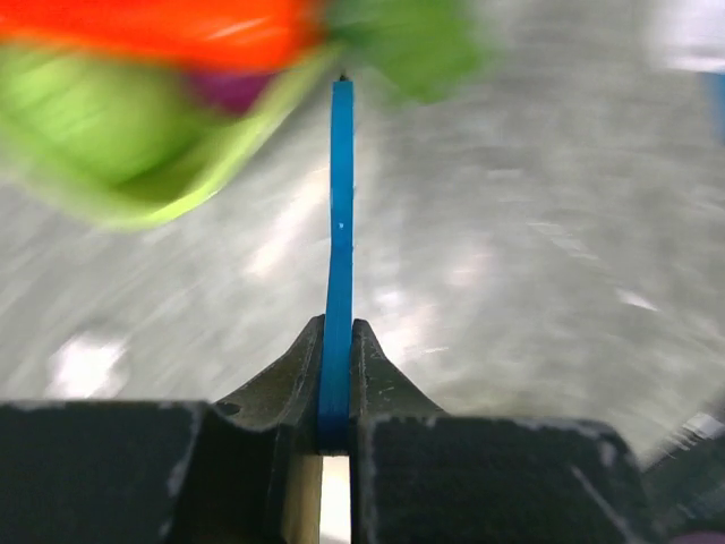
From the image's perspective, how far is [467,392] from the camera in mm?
363

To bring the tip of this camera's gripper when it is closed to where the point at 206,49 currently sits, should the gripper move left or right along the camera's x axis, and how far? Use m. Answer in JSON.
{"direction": "left", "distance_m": 0.065}

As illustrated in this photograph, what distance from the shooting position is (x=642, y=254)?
0.315 metres

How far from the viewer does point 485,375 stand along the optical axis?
1.170 ft

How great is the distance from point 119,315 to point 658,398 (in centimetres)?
44.5

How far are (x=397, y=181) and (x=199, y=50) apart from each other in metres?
0.154

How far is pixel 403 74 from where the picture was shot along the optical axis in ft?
0.698

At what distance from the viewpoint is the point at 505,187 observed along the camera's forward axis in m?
0.309

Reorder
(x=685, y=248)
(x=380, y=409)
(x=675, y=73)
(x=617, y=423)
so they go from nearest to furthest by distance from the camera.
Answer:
(x=380, y=409), (x=675, y=73), (x=685, y=248), (x=617, y=423)

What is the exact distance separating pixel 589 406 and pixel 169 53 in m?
0.379

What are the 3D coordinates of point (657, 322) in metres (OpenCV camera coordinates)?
(0.223, 0.036, 0.330)

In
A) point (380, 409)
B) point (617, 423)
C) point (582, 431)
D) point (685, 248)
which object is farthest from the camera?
point (617, 423)

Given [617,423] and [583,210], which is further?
[617,423]

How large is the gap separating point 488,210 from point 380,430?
0.985ft

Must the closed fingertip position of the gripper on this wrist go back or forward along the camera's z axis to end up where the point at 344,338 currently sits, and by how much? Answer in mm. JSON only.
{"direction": "back", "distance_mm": 35}

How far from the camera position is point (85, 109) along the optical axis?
0.733 feet

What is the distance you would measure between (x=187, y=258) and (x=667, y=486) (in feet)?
1.451

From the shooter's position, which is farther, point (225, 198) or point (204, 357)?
point (204, 357)

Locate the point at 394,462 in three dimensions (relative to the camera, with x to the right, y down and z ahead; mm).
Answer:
(3, 14, 33)

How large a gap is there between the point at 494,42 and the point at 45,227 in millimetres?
361

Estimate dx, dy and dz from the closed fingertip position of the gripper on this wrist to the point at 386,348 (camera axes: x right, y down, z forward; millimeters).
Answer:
(27, 41, 207)

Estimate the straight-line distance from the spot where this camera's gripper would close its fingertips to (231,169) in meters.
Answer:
0.136

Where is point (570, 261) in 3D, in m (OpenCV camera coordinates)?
(0.152, -0.010, 0.321)

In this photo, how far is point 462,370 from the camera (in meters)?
0.357

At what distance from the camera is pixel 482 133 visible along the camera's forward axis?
11.78 inches

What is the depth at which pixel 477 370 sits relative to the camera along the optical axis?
356 mm
